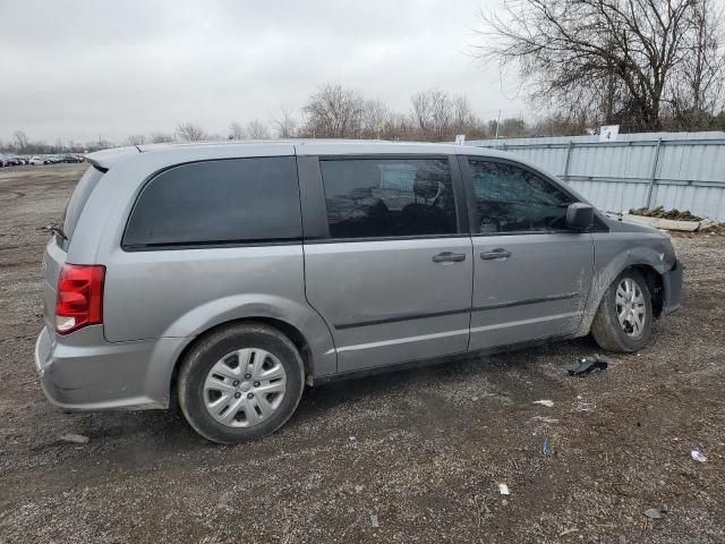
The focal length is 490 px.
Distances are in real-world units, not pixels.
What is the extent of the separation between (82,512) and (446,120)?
1692 inches

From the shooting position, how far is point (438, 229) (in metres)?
3.34

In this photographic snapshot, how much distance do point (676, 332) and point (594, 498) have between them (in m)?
2.98

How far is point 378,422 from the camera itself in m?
3.21

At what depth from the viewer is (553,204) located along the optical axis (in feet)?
12.5

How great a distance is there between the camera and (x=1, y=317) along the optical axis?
5.36 meters

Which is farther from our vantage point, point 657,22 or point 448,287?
point 657,22

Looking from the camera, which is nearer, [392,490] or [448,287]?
[392,490]

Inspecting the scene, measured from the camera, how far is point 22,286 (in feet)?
22.0

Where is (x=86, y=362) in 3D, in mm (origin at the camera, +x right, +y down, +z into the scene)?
(-1452, 474, 2572)

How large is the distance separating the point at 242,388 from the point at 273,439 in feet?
1.30

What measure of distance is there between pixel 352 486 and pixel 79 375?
1.56 meters

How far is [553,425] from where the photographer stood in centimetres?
312

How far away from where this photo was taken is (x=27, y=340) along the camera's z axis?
4.67 m

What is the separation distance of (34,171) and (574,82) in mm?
53767

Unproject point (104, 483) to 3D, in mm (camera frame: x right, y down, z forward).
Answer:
(-1386, 1136, 2627)

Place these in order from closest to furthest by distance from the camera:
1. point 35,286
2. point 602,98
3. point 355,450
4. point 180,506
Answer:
point 180,506, point 355,450, point 35,286, point 602,98

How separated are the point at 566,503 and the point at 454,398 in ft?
3.81

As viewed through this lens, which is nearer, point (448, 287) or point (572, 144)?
point (448, 287)

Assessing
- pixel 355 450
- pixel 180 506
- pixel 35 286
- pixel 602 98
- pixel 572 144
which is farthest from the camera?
pixel 602 98

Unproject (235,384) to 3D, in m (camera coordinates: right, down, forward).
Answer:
(-0.75, 0.67, 2.89)

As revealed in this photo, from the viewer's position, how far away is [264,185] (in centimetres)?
290

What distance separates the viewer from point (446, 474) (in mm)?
2660
